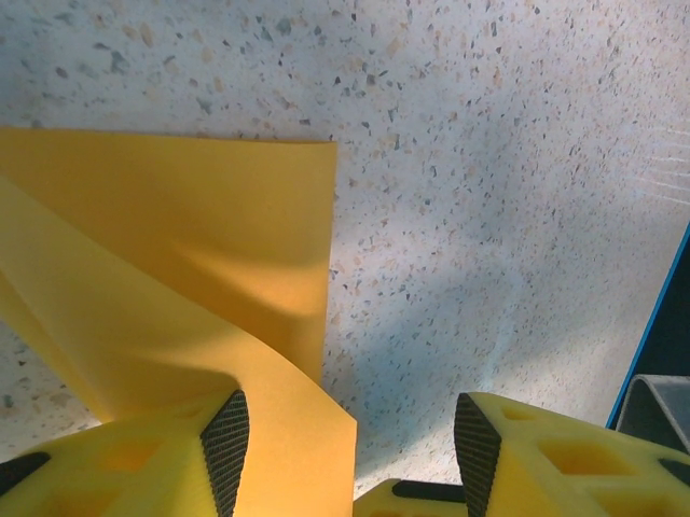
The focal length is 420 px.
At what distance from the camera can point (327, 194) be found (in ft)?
0.370

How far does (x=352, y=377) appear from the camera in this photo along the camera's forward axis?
0.149 meters

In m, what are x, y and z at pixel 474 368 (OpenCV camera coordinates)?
(0.067, 0.057, 0.215)

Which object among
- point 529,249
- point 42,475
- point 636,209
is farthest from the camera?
point 636,209

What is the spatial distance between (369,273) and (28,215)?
93mm

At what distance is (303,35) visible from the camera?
96 mm

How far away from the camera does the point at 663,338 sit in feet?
1.902

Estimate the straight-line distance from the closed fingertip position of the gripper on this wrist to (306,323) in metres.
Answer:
0.033

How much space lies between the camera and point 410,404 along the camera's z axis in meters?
0.183

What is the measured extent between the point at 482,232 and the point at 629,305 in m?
0.329

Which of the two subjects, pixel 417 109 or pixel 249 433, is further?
pixel 417 109

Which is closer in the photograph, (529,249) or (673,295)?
(529,249)

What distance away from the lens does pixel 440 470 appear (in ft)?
0.746

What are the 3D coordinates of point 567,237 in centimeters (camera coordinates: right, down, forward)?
(13.1, -1.2, 24.5)

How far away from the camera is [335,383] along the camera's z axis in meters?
0.144

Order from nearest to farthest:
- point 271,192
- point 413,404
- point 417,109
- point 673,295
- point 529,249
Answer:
1. point 271,192
2. point 417,109
3. point 413,404
4. point 529,249
5. point 673,295

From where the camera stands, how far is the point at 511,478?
63 mm

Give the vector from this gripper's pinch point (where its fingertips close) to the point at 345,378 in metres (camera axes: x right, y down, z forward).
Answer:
(-0.001, 0.008, 0.054)

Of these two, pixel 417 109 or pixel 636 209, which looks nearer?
pixel 417 109

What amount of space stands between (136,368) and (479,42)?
138 millimetres

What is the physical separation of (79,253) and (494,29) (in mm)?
141

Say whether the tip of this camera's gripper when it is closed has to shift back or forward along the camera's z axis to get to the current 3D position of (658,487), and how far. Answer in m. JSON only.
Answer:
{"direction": "back", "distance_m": 0.038}

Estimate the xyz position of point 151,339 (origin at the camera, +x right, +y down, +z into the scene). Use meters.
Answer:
(-0.038, 0.016, 0.082)

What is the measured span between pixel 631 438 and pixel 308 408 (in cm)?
7.1

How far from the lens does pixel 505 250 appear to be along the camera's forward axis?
19.6cm

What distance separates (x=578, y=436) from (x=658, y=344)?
25.92 inches

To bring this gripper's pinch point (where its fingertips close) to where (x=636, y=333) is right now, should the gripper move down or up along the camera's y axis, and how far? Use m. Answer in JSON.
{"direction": "down", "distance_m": 0.053}
